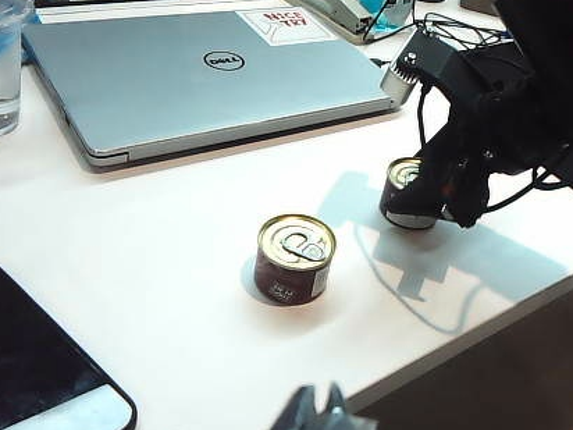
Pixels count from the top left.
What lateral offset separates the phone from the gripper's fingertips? 7.0 in to the left, roughly.
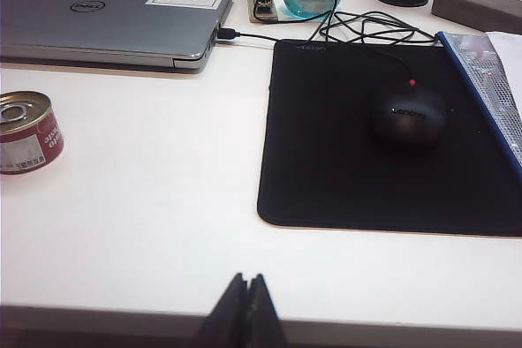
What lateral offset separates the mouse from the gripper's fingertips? 3.9 in to the right, roughly.
